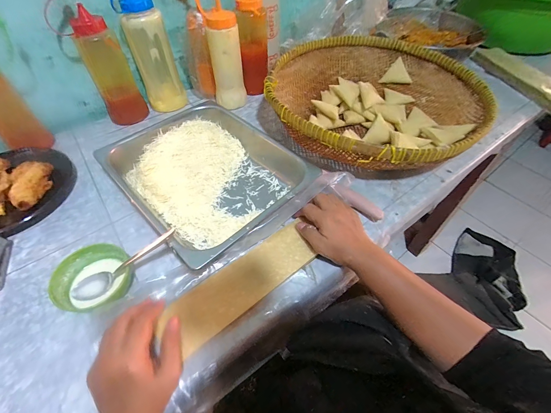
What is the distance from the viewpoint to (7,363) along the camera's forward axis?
13.07 inches

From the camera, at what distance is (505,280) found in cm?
113.8

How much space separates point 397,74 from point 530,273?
1086 millimetres

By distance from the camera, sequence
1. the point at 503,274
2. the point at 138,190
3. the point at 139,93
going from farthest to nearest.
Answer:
the point at 503,274 > the point at 139,93 > the point at 138,190

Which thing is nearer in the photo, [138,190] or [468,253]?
[138,190]

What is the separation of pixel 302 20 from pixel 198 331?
0.843m

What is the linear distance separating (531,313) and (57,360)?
4.909 ft

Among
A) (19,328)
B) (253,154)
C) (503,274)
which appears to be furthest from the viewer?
(503,274)

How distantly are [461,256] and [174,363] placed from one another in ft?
4.384

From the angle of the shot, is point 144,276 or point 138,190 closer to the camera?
point 144,276

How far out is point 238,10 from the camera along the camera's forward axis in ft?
1.949

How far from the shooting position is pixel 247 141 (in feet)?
1.790

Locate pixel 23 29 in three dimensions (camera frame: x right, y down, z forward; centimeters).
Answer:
(-45.9, -32.2, 49.9)

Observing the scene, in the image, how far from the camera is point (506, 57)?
67.0 cm

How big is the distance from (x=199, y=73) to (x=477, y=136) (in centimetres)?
58.5

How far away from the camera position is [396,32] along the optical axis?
0.753 metres

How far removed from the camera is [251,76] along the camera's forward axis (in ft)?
2.216

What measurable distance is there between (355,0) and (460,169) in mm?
481

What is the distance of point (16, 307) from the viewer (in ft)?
1.236

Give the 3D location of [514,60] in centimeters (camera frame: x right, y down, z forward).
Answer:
(56.4, -34.5, 64.9)

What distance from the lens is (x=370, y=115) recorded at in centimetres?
60.5

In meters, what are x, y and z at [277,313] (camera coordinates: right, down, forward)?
(0.002, 0.144, 0.370)

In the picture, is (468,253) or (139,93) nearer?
(139,93)
